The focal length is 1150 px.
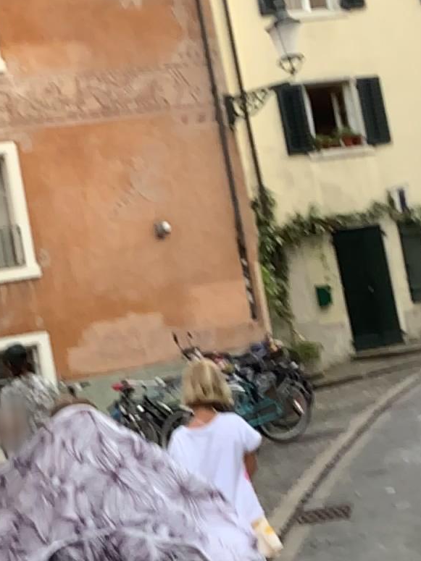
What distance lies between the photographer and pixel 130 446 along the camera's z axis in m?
3.41

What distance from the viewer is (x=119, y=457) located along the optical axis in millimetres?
3346

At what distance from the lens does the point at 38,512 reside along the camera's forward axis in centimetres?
322

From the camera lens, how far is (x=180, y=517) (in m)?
3.24
